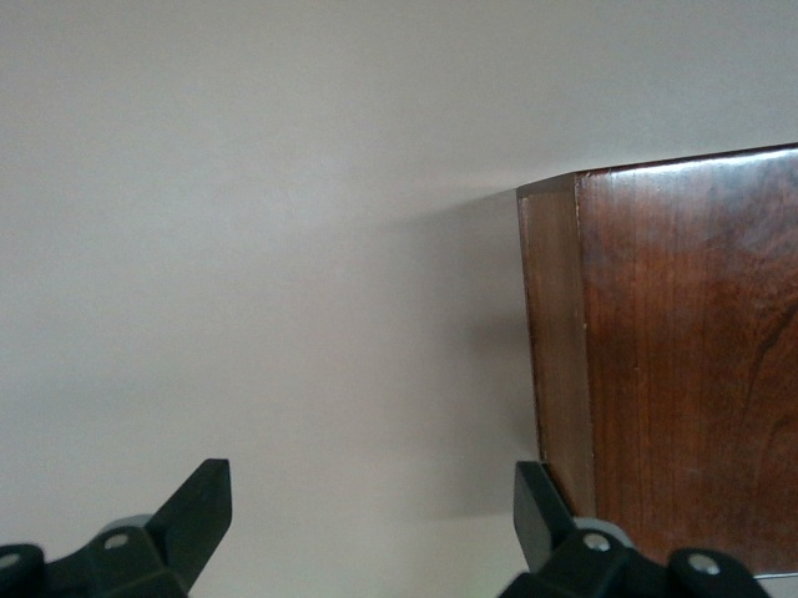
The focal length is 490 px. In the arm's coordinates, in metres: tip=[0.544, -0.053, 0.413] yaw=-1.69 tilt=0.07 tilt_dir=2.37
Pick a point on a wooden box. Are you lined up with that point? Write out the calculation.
Wooden box: pixel (661, 267)
Going straight down, the gripper lands at: (409, 306)
Error right in the picture ≈ 0.194 m
Error up in the picture ≈ 0.057 m
Picture right, in the arm's axes = (cos(yaw), sin(yaw)) = (cos(-1.69), sin(-1.69)) = (-0.119, -0.993)
Picture up, in the arm's axes = (-sin(yaw), cos(yaw)) = (0.993, -0.119)
Move = error right * picture right + error up * picture up = 0.194 * (-0.119, -0.993) + 0.057 * (0.993, -0.119) = (0.034, -0.199) m
Target = tip + move = (0.544, -0.053) + (0.034, -0.199) = (0.578, -0.252) m
Length of the move = sqrt(0.034^2 + (-0.199)^2) = 0.202 m
Lined up (within 0.02 m)? 0.202 >= 0.02, so no
